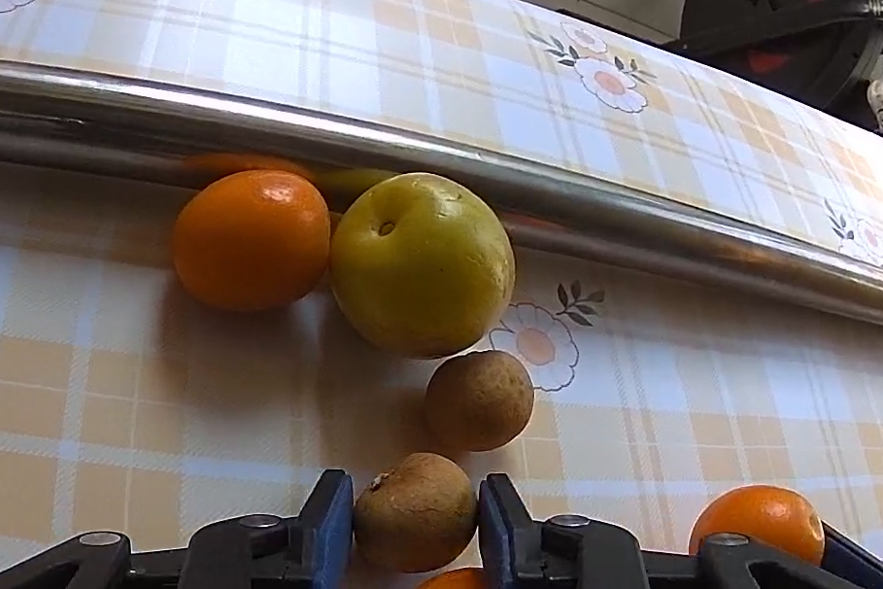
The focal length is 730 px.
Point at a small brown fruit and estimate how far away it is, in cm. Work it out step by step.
Position in the image: (416, 517)
Edges: (414, 454), (414, 571)
Size in the image = 571 − 454 = 117 px
Physical size ≈ 2.5 cm
Distance from the camera = focal length × physical size / size in the image = 730 × 2.5 / 117 = 15.6 cm
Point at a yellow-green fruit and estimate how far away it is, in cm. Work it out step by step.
Position in the image: (422, 267)
Edges: (355, 201), (485, 331)
Size in the image = √((485 − 355)² + (331 − 201)²) = 184 px
Physical size ≈ 4.5 cm
Distance from the camera = focal length × physical size / size in the image = 730 × 4.5 / 184 = 17.9 cm
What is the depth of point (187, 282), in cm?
17.0
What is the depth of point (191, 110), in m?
0.177
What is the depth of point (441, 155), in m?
0.202
